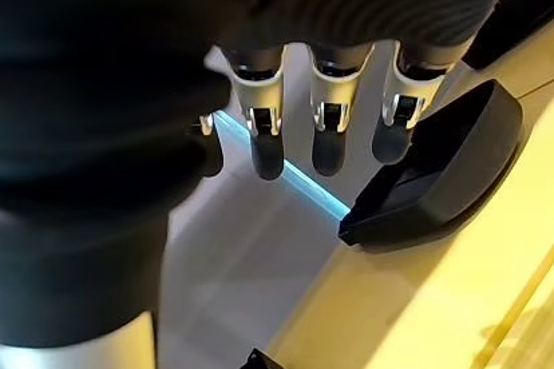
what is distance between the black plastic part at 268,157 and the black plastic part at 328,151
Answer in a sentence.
A string stretched from the black plastic part at 268,157 to the black plastic part at 328,151 would measure 0.026 m.
